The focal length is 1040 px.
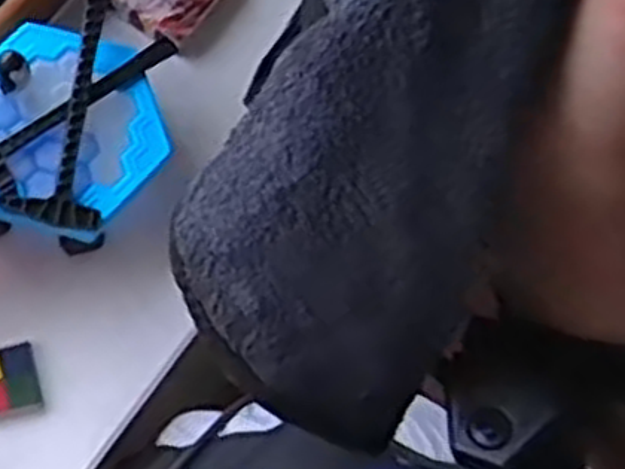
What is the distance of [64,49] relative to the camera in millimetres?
602

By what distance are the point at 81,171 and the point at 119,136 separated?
3.2 centimetres

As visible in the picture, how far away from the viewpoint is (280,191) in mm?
258

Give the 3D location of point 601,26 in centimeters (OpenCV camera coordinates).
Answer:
(5.5, -4.1, 21.9)

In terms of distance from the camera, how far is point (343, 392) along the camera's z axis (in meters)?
0.31

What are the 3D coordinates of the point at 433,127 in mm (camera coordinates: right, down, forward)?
(25, -23, 234)

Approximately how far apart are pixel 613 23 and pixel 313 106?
0.206 feet

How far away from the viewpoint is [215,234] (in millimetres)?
281

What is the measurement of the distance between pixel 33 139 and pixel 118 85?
59 millimetres

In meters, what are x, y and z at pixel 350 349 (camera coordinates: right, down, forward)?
(0.008, 0.030, 0.293)

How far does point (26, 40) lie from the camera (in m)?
0.60

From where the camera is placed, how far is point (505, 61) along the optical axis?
22.3 centimetres

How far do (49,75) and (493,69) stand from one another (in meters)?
0.42

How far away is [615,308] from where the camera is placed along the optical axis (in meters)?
0.31

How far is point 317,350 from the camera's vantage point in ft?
0.97

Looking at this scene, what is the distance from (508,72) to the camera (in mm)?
225
